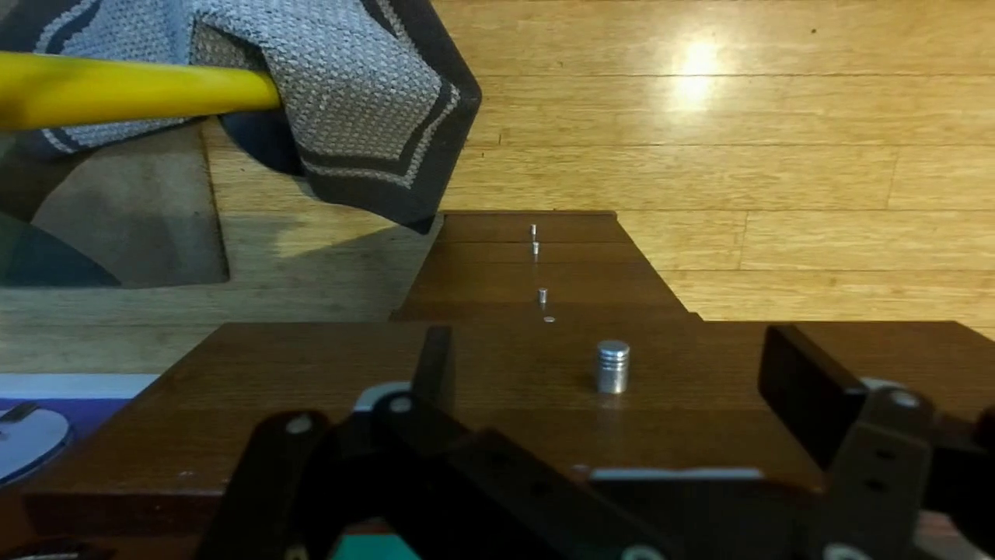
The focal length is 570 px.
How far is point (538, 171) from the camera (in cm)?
118.2
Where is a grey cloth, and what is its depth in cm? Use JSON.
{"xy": [358, 102], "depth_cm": 99.0}
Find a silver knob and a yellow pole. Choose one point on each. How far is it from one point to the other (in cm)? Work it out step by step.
Silver knob: pixel (612, 368), depth ~ 20.0 cm
Yellow pole: pixel (141, 90), depth ~ 65.4 cm
Difference in the image plane ~ 51.7 cm
Depth difference = 65.4 - 20.0 = 45.4 cm
Distance = sqrt(difference in the image plane**2 + depth difference**2) = sqrt(51.7**2 + 45.4**2) = 68.8 cm
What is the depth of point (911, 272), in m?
1.238
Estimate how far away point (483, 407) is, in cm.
19.3
